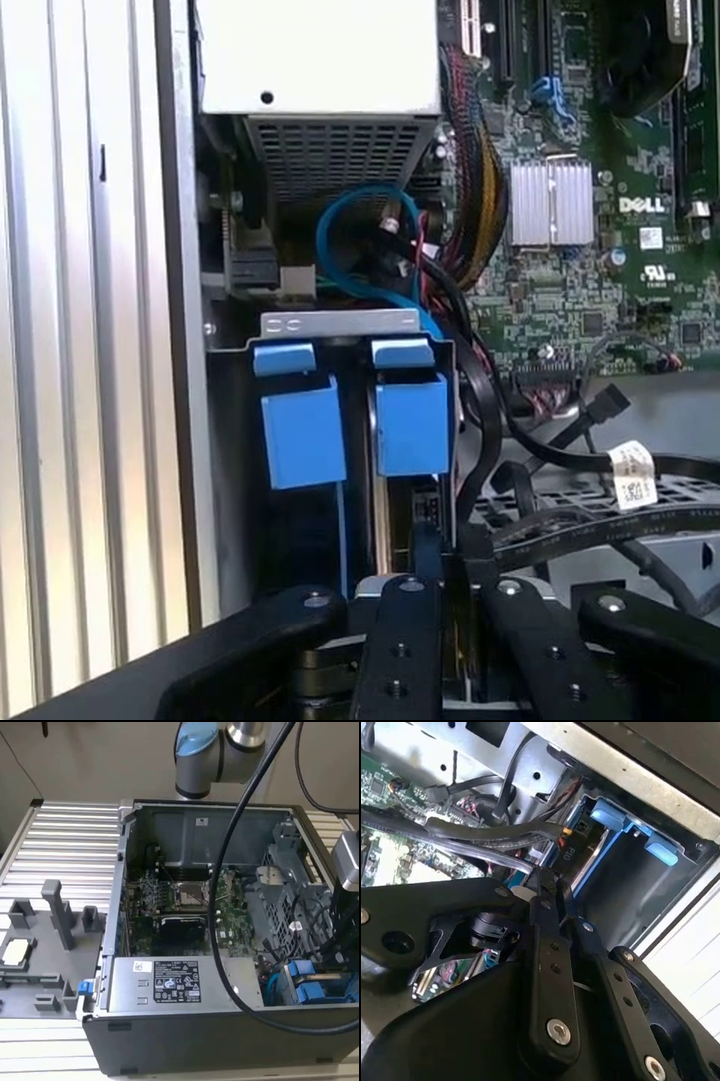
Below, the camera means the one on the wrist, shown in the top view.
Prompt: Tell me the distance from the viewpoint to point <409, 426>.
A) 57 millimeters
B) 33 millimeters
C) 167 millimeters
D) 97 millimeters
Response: C)

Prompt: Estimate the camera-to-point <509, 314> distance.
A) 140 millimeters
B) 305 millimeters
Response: B)

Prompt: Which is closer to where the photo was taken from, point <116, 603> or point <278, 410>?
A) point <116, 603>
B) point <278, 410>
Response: B)

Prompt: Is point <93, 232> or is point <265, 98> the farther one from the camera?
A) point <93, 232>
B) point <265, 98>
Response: A)

